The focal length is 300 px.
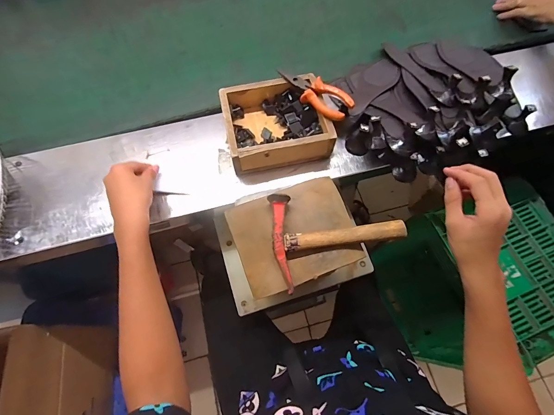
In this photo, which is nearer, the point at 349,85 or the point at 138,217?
the point at 138,217

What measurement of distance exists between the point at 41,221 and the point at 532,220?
1.08 m

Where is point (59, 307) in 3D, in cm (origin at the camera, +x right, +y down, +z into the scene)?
(-72.7, 33.5, 100.6)

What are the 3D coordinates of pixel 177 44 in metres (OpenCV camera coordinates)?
(-0.244, -0.399, 0.735)

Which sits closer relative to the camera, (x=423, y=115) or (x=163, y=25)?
(x=423, y=115)

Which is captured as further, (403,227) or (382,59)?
(382,59)

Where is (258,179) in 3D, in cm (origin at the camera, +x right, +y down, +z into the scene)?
(-3.3, -5.0, 54.9)

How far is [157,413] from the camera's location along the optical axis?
0.31m

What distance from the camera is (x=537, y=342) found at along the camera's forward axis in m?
0.66

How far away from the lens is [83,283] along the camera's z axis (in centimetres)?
104.4

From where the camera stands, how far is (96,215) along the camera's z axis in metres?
0.52

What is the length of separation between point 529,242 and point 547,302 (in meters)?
0.14

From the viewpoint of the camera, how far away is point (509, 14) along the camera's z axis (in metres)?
0.70

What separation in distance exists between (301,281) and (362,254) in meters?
0.11

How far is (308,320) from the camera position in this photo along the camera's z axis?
1.20 metres

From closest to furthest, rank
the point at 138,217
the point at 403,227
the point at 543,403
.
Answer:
the point at 138,217 < the point at 403,227 < the point at 543,403

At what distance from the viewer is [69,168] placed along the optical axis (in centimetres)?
54.5

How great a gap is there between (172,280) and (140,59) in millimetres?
824

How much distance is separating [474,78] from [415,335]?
983 millimetres

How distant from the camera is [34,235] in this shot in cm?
50.3

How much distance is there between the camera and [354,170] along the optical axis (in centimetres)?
57.1

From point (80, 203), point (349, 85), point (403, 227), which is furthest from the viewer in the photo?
point (349, 85)

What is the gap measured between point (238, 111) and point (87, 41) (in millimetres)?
463
